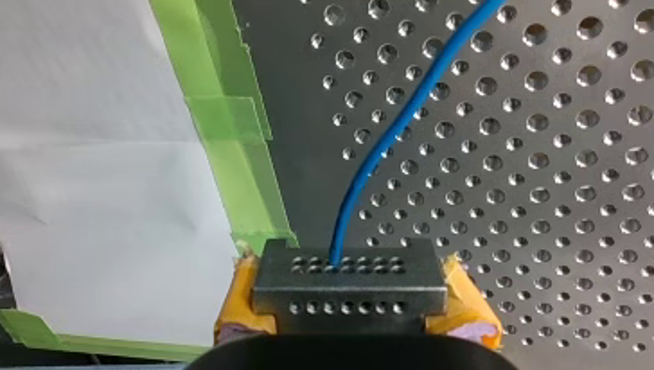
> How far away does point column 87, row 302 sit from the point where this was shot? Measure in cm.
46
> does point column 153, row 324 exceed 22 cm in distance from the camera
yes
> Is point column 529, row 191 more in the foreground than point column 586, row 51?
no
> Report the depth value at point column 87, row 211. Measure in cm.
38
